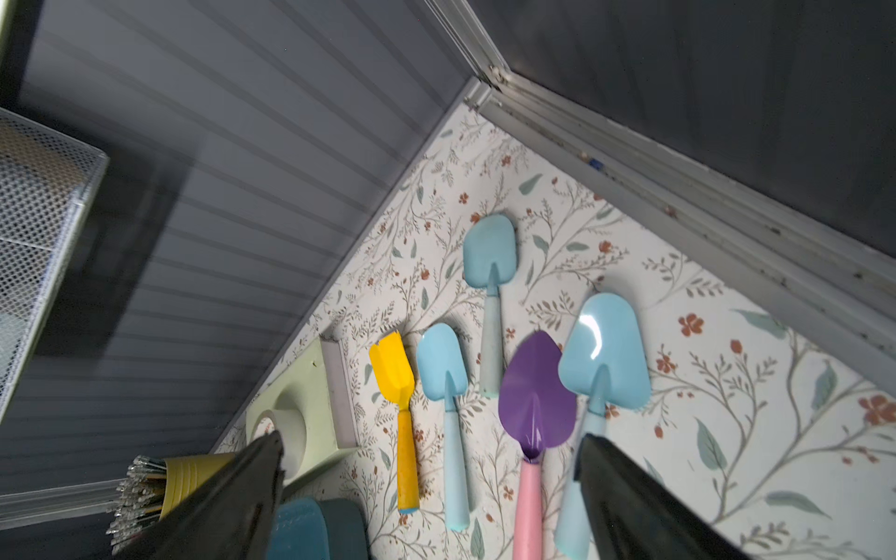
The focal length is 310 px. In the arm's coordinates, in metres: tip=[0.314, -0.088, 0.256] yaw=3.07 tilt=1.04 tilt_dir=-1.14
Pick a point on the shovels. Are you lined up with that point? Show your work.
Shovels: at (604, 349)
Where the gripper would land if lowered vertically: (616, 431)
Gap right in the image ≈ 0.003 m
Gap up in the image ≈ 0.063 m
Image right, in the arm's axes = (cos(yaw), sin(yaw)) = (cos(3.07), sin(3.07)) = (-0.997, 0.072)
Image up, in the arm's axes = (-sin(yaw), cos(yaw)) = (-0.072, -0.997)
Move = gap right * image right + gap up * image up = 0.003 * (-0.997, 0.072) + 0.063 * (-0.072, -0.997) = (-0.008, -0.063) m
New position = tip + move = (0.314, -0.088) + (-0.008, -0.063) = (0.306, -0.151) m
Length of the move = sqrt((-0.008)^2 + (-0.063)^2) = 0.064 m
Lined up (within 0.02 m)? 0.064 >= 0.02, so no
